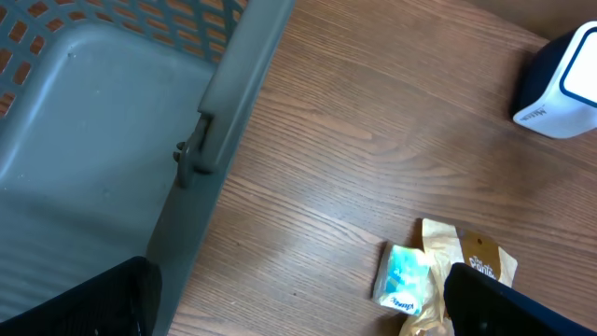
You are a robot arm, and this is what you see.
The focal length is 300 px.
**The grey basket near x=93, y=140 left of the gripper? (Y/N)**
Y

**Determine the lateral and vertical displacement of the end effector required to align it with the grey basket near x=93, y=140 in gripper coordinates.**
left 248 mm; down 56 mm

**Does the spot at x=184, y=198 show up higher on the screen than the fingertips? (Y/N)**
Y

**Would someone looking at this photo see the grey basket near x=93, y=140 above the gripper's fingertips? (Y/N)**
Y

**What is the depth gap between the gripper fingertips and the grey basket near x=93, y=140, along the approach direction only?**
269 mm

